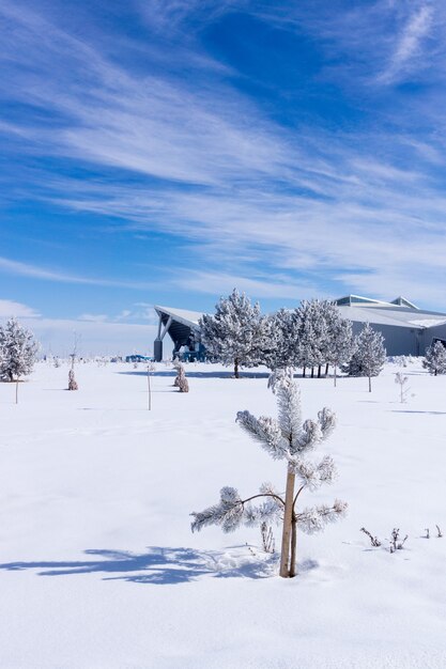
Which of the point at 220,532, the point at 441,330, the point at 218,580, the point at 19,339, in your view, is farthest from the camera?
the point at 441,330

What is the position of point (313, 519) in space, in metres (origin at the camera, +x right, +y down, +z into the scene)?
(0.69, 1.42, 3.97)

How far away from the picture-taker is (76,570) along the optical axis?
4004 millimetres

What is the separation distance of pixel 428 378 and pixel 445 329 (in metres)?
28.7

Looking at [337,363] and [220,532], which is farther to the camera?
[337,363]

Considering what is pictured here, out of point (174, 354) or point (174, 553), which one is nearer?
point (174, 553)

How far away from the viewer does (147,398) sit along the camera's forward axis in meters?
21.2

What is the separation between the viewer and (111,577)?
3836 mm

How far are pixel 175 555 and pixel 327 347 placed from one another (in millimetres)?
33959

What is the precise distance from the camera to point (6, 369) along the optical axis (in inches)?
1308

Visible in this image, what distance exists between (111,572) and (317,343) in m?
33.5

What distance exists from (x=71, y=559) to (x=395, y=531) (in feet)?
8.83

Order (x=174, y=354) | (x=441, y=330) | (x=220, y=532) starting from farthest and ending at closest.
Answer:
(x=174, y=354) → (x=441, y=330) → (x=220, y=532)

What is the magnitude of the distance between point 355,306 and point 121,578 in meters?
71.1

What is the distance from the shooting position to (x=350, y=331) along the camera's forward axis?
125 ft

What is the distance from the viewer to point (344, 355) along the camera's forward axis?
37.4 meters

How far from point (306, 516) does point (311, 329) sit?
33256 millimetres

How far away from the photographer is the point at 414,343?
61.1 meters

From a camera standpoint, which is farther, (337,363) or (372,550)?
(337,363)

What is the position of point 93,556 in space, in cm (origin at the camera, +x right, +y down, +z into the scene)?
(-107, 183, 430)

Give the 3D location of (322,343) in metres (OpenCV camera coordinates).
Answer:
(7.12, 0.65, 37.22)

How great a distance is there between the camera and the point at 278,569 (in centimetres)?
402

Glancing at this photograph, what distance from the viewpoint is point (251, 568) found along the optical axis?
406cm
